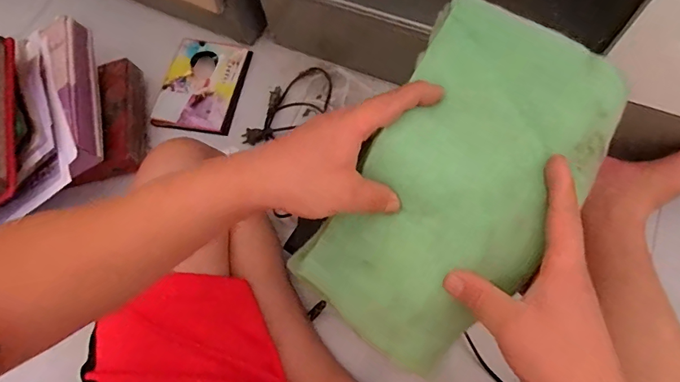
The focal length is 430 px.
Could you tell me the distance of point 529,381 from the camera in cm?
27.6

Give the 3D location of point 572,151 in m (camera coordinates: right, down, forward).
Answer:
(0.174, -0.029, 0.317)

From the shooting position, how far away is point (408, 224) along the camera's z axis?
0.35m

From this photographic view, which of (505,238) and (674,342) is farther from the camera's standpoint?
(674,342)

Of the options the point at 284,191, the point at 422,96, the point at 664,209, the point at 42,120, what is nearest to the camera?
the point at 284,191

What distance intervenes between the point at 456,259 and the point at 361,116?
5.26 inches

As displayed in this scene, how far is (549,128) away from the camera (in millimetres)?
321

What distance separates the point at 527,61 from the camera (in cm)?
33.7

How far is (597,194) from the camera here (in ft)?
1.89

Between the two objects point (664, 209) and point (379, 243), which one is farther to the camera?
point (664, 209)

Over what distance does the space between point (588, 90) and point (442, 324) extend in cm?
21.4

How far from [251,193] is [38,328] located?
7.34 inches

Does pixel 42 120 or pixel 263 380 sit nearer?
pixel 263 380

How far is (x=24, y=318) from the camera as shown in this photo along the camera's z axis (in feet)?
1.00

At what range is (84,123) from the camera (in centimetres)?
61.1

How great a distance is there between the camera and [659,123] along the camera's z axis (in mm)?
567

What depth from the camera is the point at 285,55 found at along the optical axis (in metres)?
0.78

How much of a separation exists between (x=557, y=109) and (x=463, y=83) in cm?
7.3

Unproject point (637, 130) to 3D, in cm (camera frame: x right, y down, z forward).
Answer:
(41.0, -8.3, 58.0)

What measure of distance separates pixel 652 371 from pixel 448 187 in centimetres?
30.2

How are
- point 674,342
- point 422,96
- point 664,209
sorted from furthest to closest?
1. point 664,209
2. point 674,342
3. point 422,96

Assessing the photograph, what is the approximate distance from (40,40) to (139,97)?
16.8 cm

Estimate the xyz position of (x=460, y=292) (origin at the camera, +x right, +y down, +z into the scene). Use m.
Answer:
(0.089, 0.075, 0.313)
